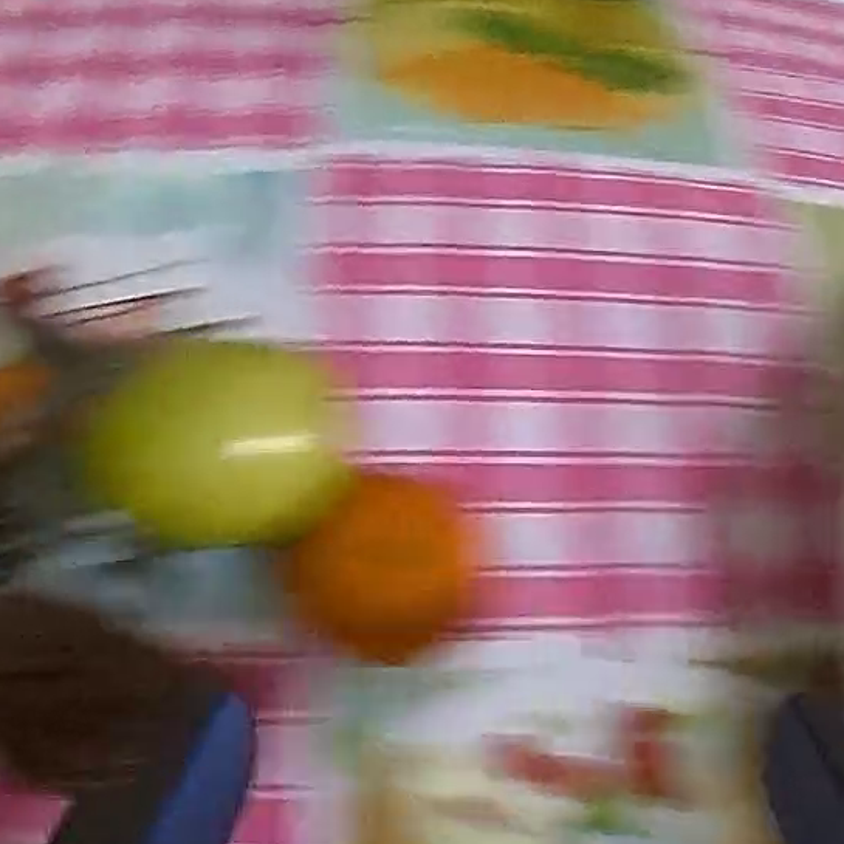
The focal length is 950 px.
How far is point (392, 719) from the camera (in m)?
0.179
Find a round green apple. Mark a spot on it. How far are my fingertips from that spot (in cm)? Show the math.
Where the fingertips would meet: pixel (495, 690), depth ≈ 13.1 cm
Round green apple: pixel (212, 445), depth ≈ 16.4 cm
Ahead = object depth − fingertip depth = 16.4 − 13.1 = 3.3 cm
Right of the fingertips ≈ -5.0 cm
Down from the fingertips ≈ -3.4 cm
Distance = √(ahead² + right² + down²) = √(3.3² + (-5.0)² + (-3.4)²) = 6.9 cm
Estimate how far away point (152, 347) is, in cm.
20.6
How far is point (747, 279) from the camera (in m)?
0.238
